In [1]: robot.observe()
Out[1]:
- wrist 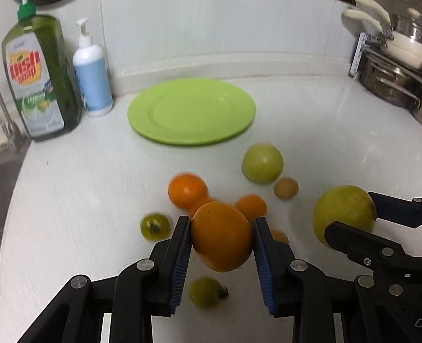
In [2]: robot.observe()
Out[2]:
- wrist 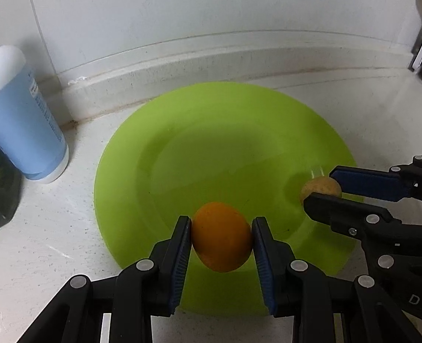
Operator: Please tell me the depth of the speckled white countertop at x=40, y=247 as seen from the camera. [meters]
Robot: 0.150
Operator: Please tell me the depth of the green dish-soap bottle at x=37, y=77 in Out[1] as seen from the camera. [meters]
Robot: 0.260
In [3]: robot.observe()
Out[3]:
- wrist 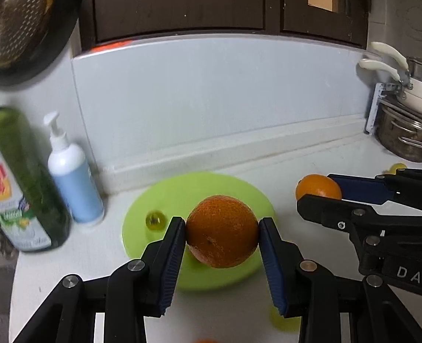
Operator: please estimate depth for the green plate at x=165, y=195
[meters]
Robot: 0.373
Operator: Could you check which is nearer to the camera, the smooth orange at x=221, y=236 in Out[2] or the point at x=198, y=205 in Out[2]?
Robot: smooth orange at x=221, y=236 in Out[2]
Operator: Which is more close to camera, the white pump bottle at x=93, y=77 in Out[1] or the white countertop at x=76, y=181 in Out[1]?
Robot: white countertop
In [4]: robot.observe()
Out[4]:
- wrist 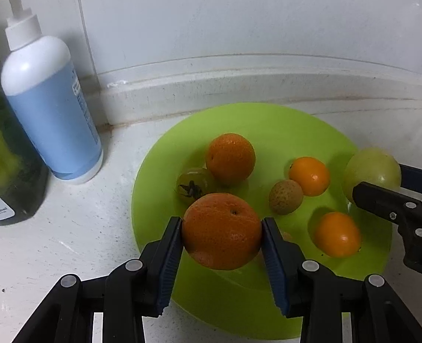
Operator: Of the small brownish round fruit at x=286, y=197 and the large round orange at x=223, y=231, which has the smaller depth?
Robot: large round orange
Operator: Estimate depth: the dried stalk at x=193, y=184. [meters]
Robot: 0.162
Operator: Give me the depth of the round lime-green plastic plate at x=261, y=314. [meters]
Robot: 0.119
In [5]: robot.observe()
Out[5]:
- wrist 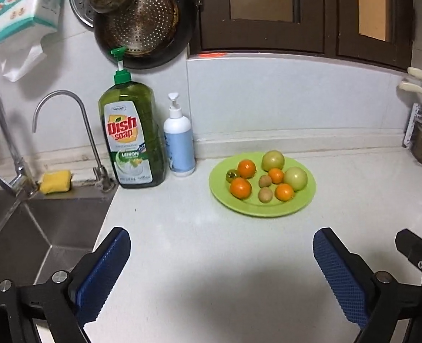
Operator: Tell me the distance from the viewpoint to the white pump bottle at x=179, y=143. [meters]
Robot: 0.471
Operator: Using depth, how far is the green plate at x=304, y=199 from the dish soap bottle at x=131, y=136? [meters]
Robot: 0.353
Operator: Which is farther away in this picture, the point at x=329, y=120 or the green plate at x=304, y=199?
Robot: point at x=329, y=120
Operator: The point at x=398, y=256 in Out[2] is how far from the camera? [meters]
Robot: 0.061
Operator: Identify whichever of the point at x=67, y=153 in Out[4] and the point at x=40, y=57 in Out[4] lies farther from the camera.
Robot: point at x=67, y=153 in Out[4]
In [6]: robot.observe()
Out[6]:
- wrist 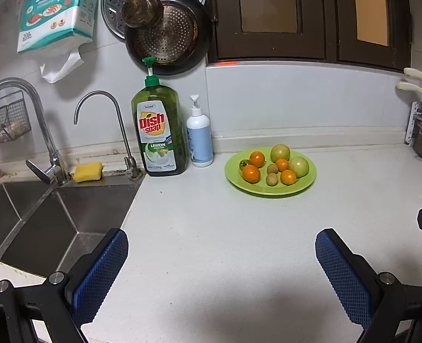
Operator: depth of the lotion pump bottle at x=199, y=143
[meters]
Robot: 0.570
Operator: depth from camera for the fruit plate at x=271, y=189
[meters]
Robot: 0.465
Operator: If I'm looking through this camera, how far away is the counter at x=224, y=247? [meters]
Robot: 0.366
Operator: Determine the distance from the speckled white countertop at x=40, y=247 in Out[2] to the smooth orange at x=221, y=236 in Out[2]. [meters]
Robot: 0.166
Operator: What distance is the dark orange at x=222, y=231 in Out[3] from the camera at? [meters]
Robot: 0.109
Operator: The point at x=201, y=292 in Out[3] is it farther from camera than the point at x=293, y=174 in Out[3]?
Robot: Nope.
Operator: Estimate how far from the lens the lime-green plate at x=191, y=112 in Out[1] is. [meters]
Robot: 0.391
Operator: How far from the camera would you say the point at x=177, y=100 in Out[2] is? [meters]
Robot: 0.220
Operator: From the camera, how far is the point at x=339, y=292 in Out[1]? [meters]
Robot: 0.065
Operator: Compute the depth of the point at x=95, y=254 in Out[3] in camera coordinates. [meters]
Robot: 0.288
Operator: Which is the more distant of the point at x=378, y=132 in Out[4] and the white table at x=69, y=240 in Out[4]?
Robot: point at x=378, y=132 in Out[4]
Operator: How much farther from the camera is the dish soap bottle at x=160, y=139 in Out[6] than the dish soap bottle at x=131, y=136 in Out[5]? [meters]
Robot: 0.111
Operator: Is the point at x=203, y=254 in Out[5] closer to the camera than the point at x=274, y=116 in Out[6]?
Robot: Yep.
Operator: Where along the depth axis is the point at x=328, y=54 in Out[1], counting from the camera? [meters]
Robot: 0.566
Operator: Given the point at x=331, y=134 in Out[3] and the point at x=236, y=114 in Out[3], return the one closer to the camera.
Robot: point at x=236, y=114 in Out[3]
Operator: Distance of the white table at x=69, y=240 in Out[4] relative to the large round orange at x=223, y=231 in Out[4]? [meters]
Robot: 0.143
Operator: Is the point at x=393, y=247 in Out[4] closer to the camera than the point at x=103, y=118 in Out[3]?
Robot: Yep.
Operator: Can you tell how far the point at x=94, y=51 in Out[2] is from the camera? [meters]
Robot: 0.191
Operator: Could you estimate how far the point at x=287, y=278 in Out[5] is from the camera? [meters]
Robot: 0.288
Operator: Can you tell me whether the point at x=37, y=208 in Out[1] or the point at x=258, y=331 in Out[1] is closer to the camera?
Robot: point at x=258, y=331 in Out[1]
